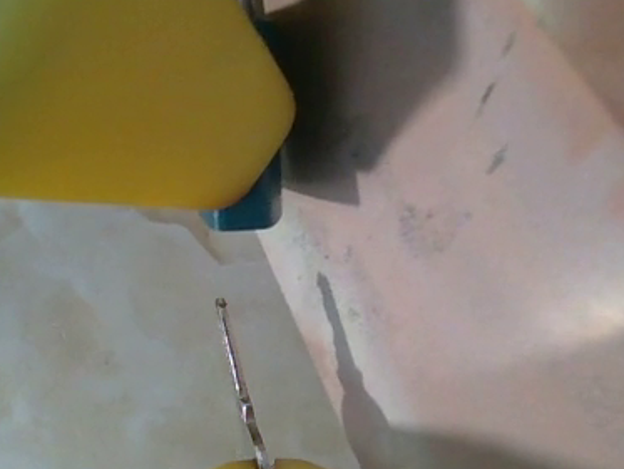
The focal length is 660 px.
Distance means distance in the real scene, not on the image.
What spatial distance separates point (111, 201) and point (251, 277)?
0.117 meters

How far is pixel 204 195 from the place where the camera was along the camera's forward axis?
75mm

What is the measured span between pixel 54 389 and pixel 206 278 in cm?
5.1

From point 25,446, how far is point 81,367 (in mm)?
24

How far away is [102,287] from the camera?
0.183 metres

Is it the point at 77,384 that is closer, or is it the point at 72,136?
the point at 72,136

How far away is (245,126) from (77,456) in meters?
0.125

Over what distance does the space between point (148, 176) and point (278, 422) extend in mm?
112

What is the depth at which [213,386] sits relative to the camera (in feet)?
0.555

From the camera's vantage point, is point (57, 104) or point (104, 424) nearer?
point (57, 104)

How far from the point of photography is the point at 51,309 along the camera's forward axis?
181mm

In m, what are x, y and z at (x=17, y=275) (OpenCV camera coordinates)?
(-0.086, 0.012, 0.186)

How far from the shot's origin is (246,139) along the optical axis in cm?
7.5

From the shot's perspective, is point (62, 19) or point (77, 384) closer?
point (62, 19)

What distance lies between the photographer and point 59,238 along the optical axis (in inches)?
7.47

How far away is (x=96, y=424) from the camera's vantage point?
6.57 inches

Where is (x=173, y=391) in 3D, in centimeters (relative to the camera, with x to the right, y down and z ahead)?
(-3.7, 4.1, 16.9)

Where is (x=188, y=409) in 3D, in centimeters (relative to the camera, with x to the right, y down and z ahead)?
(-3.2, 4.5, 16.7)

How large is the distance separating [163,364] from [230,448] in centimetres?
2.9

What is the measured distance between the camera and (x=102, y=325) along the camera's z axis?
17.8 centimetres

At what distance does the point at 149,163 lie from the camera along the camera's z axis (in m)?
0.065
